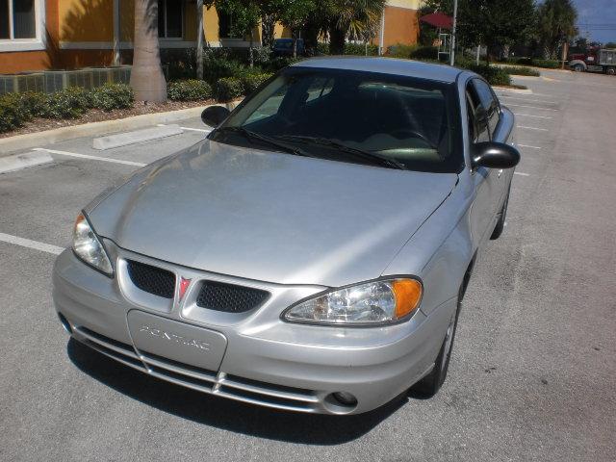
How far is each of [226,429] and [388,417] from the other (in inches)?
31.3

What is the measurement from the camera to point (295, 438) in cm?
336

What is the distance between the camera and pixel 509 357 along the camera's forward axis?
172 inches

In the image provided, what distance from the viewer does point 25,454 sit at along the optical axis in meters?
3.15

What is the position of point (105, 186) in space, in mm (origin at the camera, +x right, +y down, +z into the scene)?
(-2168, -479, 7812)

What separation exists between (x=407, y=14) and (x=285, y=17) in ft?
88.2

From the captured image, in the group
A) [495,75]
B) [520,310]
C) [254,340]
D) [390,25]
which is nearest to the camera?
[254,340]

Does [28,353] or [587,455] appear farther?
[28,353]

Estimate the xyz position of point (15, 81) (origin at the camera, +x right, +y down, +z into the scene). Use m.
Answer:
(-4.37, -2.24, 10.93)

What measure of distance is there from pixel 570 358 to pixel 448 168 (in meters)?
1.39

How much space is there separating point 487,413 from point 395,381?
85cm

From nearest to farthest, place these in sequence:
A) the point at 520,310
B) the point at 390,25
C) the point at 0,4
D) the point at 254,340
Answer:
the point at 254,340, the point at 520,310, the point at 0,4, the point at 390,25

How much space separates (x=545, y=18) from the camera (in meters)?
54.0

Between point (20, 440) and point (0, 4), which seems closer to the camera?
point (20, 440)

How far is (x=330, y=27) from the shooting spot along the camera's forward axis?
24.8m

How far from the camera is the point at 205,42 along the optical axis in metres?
20.8

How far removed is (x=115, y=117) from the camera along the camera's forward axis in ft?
38.8

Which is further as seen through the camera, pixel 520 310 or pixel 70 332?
pixel 520 310

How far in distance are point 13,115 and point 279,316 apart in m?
8.16

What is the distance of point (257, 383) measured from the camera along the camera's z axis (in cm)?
305

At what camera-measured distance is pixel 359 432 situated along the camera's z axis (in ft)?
11.3

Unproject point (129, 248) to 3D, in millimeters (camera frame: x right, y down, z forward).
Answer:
(-789, 79, 3227)

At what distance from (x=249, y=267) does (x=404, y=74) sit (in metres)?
2.37
